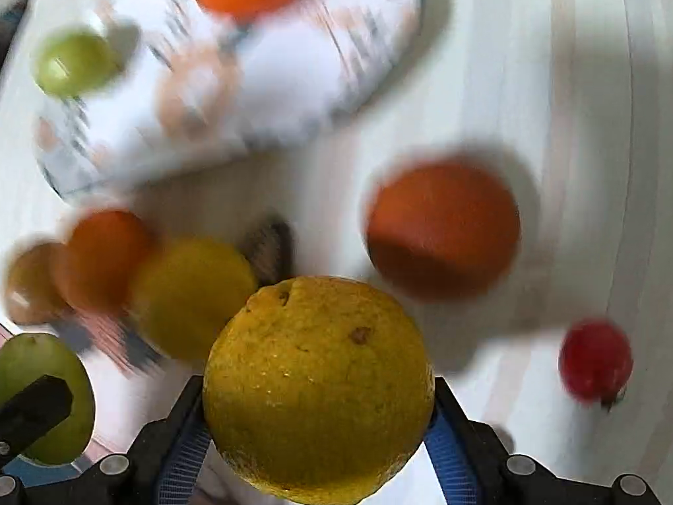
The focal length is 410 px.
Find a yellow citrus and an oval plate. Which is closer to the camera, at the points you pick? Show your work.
Yellow citrus: pixel (319, 393), depth ~ 8.3 cm
Oval plate: pixel (291, 94), depth ~ 17.9 cm
Comparison: 8.3 < 17.9
Answer: yellow citrus
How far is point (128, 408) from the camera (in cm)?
24.2
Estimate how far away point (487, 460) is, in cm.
7.6
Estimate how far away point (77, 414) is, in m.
0.148
